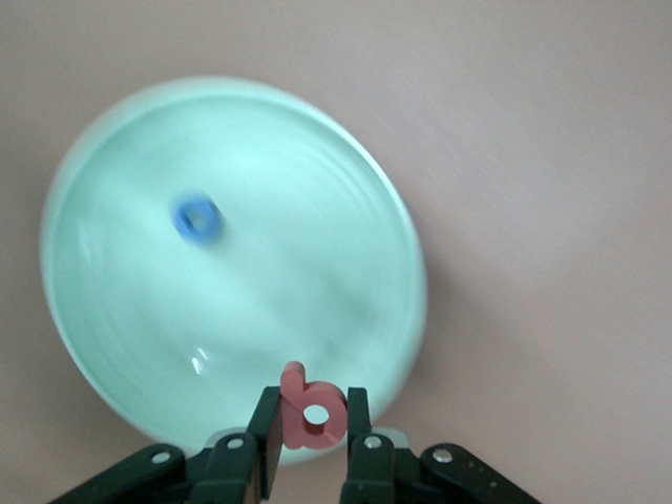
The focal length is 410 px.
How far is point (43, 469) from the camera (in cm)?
27.5
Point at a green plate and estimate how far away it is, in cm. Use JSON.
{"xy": [348, 188], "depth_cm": 21.2}
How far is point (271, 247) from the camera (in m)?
0.23
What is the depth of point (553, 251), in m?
0.21
